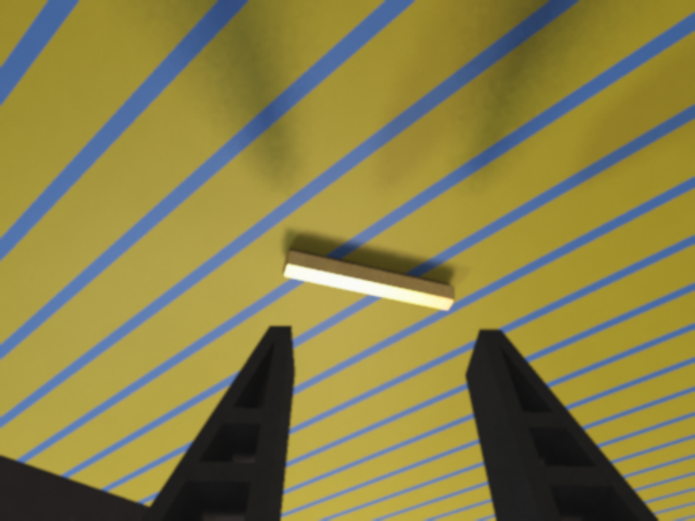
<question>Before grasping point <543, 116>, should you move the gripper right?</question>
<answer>Yes</answer>
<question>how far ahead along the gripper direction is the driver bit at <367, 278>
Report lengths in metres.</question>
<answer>Estimated 0.027 metres.</answer>
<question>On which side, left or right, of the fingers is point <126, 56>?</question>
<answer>From what I can see, left.</answer>
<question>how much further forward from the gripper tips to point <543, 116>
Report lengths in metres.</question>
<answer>0.034 metres in the pointing direction.</answer>
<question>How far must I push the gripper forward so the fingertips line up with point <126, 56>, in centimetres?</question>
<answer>3.1 centimetres in the pointing direction.</answer>
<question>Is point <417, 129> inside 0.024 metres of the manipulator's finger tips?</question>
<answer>No</answer>
